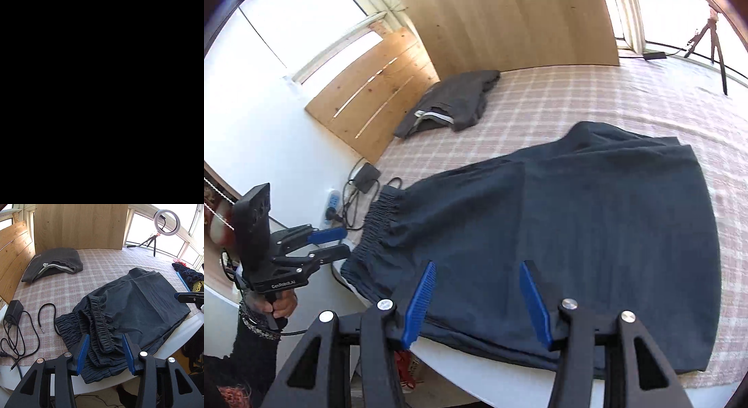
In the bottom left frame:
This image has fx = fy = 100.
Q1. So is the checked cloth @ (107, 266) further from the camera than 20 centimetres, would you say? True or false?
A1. True.

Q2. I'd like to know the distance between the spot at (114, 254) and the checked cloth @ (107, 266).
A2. ~16.4 centimetres

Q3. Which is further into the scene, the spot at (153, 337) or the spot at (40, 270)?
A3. Looks like the spot at (40, 270).

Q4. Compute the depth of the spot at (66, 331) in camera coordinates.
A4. The spot at (66, 331) sits about 17.8 centimetres away.

